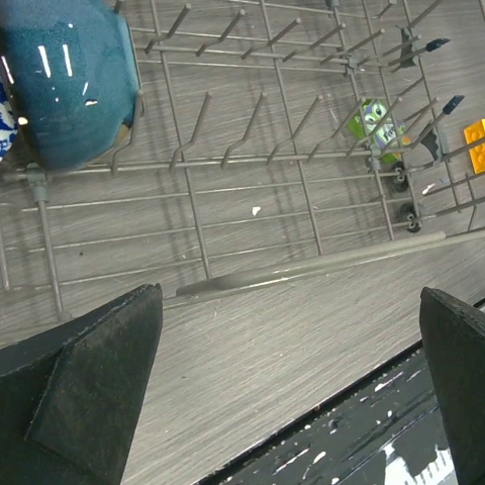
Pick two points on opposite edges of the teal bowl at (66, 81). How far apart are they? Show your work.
True size ~ 7.1 cm
Edge pixels: (11, 91), (134, 55)
Size in pixels = sqrt((134 - 11)**2 + (91 - 55)**2) = 128 px
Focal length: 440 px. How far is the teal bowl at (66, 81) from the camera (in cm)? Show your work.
Depth = focal length * true size / size in pixels = 440 * 7.1 / 128 = 24.4 cm
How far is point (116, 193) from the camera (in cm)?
35.9
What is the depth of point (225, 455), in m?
0.36
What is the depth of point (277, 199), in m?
0.43
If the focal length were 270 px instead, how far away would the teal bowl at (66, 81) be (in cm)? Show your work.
Depth = focal length * true size / size in pixels = 270 * 7.1 / 128 = 15.0 cm
